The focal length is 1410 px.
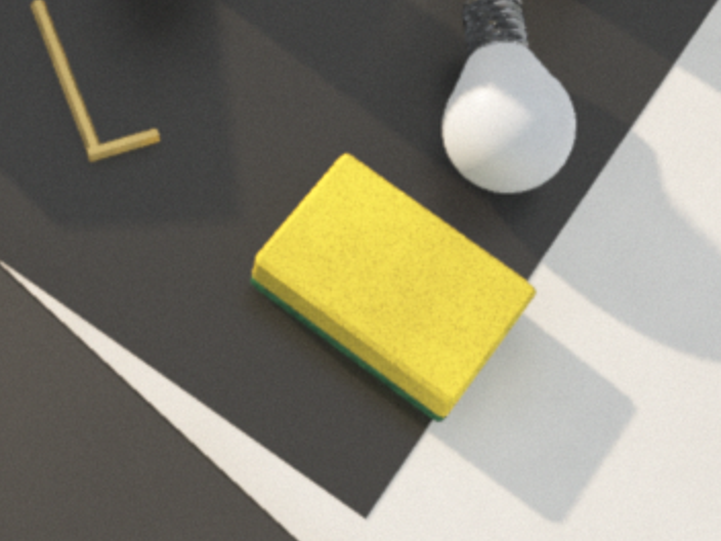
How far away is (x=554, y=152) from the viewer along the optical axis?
556mm

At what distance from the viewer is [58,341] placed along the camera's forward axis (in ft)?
1.714

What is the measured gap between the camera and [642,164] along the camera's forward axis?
0.608 m

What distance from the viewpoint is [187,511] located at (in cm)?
50.5

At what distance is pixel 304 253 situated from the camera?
1.767 feet

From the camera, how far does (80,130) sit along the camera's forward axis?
567 millimetres

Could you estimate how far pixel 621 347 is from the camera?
573 mm
